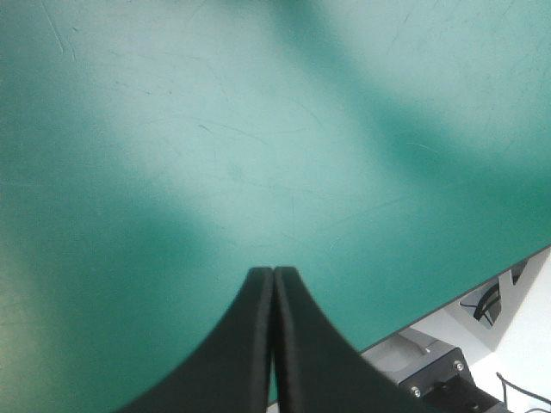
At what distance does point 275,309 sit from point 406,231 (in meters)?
0.257

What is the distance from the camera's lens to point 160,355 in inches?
11.10

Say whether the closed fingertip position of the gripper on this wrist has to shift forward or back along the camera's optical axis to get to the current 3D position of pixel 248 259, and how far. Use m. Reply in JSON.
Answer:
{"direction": "forward", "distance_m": 0.178}

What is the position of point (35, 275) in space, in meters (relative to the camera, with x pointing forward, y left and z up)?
(0.264, 0.145, -0.056)

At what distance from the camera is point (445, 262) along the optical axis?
0.340 m

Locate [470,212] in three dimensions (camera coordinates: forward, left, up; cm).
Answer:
(34.6, -16.0, -2.2)

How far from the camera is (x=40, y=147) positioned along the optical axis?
26.6 cm

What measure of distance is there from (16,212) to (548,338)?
1.791 ft

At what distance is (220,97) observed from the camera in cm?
29.1

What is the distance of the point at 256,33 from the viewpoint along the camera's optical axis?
0.299 m

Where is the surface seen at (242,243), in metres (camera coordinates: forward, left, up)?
(0.297, 0.021, -0.040)

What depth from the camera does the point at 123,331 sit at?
0.276 m

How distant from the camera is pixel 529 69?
1.186 ft

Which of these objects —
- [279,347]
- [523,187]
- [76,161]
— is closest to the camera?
[279,347]

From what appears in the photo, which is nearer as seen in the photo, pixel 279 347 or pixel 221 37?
pixel 279 347

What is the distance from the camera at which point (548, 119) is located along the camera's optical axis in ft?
1.202

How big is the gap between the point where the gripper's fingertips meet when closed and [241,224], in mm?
178

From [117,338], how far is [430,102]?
28.3cm

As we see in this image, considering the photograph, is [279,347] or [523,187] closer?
[279,347]

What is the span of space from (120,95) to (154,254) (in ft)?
0.347

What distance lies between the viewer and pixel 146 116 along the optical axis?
280mm

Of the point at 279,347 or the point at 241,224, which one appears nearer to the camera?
the point at 279,347

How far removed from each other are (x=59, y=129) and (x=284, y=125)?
0.479 ft

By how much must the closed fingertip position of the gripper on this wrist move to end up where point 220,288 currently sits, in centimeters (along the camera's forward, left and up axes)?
(17.3, 3.7, -4.0)

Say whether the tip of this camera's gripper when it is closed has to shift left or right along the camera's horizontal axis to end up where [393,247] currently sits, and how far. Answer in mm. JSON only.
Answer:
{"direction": "right", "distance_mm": 92}

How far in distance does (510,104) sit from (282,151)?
0.201 meters

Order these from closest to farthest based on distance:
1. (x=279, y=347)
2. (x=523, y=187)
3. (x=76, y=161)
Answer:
(x=279, y=347), (x=76, y=161), (x=523, y=187)
